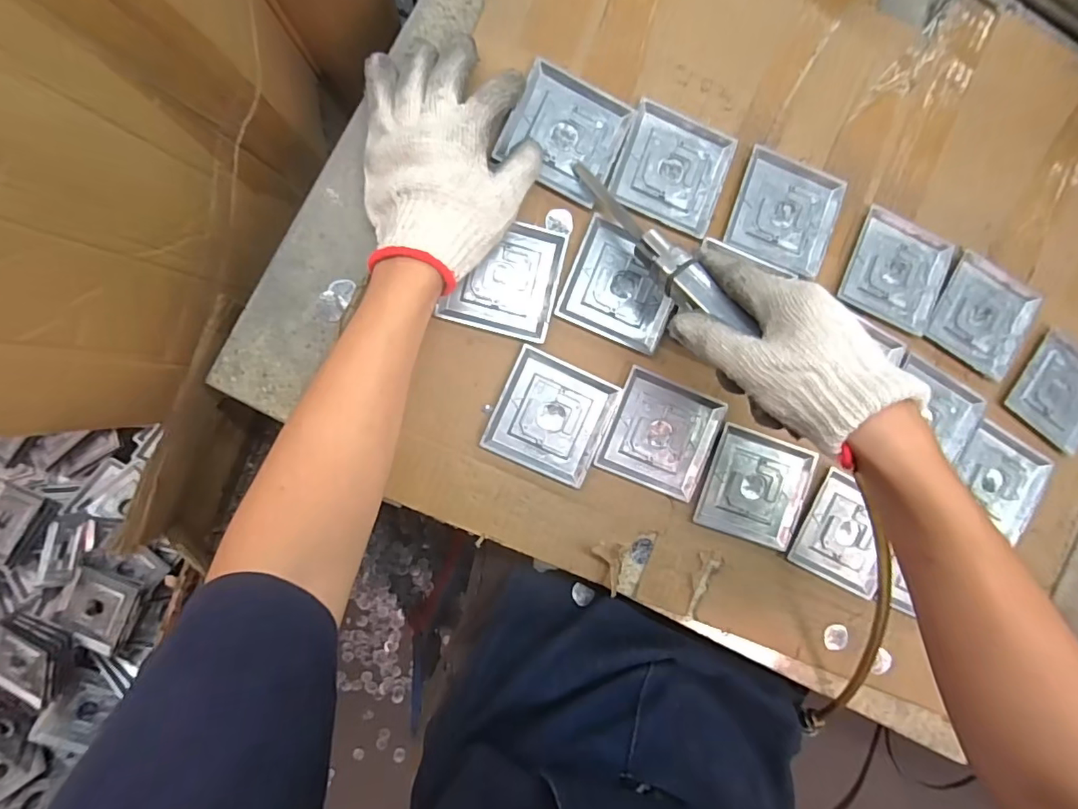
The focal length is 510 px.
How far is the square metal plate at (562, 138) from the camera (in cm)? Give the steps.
Edges: (513, 108), (615, 160)
Actual size ≈ 9.3 cm
Apparent size = √((615 − 513)² + (160 − 108)²) = 114 px
Distance from the camera = focal length × actual size / apparent size = 510 × 9.3 / 114 = 41.6 cm
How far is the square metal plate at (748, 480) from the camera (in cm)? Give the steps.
Edges: (774, 438), (739, 538)
Actual size ≈ 9.2 cm
Apparent size = √((774 − 739)² + (538 − 438)²) = 106 px
Distance from the camera = focal length × actual size / apparent size = 510 × 9.2 / 106 = 44.3 cm
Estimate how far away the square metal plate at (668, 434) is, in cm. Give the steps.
Edges: (680, 386), (639, 485)
Actual size ≈ 9.0 cm
Apparent size = √((680 − 639)² + (485 − 386)²) = 107 px
Distance from the camera = focal length × actual size / apparent size = 510 × 9.0 / 107 = 42.9 cm
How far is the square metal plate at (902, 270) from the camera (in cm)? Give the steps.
Edges: (914, 224), (875, 318)
Actual size ≈ 9.1 cm
Apparent size = √((914 − 875)² + (318 − 224)²) = 102 px
Distance from the camera = focal length × actual size / apparent size = 510 × 9.1 / 102 = 45.5 cm
